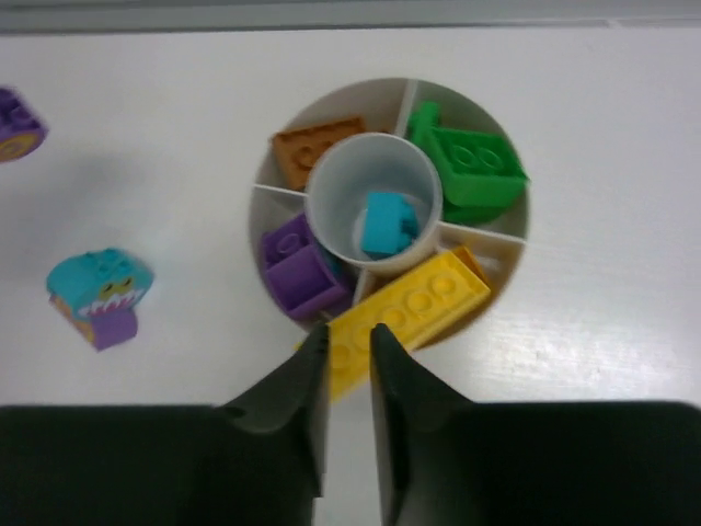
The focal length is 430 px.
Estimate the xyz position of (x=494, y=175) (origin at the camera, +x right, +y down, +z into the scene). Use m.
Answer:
(0.069, -0.042, 0.207)

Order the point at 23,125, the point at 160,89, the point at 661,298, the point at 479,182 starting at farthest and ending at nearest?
the point at 160,89
the point at 661,298
the point at 23,125
the point at 479,182

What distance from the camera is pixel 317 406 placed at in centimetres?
8.4

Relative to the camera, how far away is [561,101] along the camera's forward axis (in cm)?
30.2

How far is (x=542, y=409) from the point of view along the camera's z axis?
34mm

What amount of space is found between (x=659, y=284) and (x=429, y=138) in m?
0.192

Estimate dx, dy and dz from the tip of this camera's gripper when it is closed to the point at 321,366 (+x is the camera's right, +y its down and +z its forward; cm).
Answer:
(-0.5, 0.2, -4.5)

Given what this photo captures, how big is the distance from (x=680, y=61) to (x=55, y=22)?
54.9cm

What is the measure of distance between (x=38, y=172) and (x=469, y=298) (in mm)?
401

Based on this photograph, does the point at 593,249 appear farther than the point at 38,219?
No

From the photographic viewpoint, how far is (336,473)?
29.8 centimetres

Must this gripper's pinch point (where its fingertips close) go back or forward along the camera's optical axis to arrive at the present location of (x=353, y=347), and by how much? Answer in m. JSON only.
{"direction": "forward", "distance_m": 0.051}

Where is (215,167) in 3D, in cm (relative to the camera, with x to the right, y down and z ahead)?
(-11.2, -7.8, 35.4)

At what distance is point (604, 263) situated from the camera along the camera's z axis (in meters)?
0.281

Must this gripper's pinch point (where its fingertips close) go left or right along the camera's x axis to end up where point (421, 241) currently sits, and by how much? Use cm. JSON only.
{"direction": "right", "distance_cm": 3.3}

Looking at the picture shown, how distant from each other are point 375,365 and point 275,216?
0.161m

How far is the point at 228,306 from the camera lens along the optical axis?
33.4 cm

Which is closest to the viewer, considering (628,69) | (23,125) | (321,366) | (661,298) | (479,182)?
(321,366)

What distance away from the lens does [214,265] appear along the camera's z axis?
1.122 ft

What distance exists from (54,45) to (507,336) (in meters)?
0.480

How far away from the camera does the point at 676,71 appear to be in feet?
0.945

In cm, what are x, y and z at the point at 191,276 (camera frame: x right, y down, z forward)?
(-12.8, 1.1, 34.5)

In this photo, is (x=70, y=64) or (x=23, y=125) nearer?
(x=23, y=125)

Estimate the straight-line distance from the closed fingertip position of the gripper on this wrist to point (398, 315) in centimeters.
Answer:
6.5

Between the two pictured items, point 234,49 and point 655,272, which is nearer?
point 655,272

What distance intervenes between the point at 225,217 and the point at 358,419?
0.186 metres

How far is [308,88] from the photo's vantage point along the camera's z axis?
346mm
